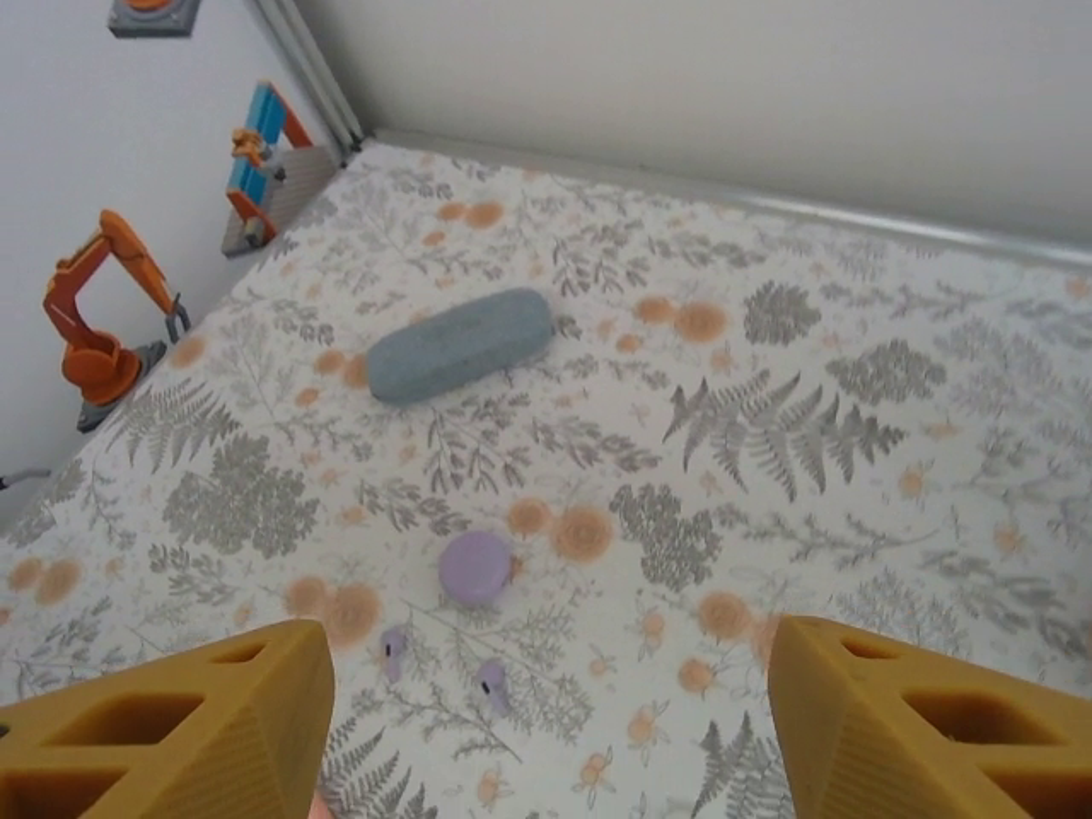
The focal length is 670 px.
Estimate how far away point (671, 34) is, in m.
0.56
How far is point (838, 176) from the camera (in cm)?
58.4
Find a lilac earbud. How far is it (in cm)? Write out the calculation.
Position in the image: (490, 674)
Endpoints: (484, 664), (507, 710)
Span in the image = sqrt((507 - 484)**2 + (710 - 664)**2) = 51 px
Real span ~ 3.0 cm
Distance from the camera = focal length * real span / span in the image = 670 * 3.0 / 51 = 39.4 cm
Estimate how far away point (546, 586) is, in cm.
44.5
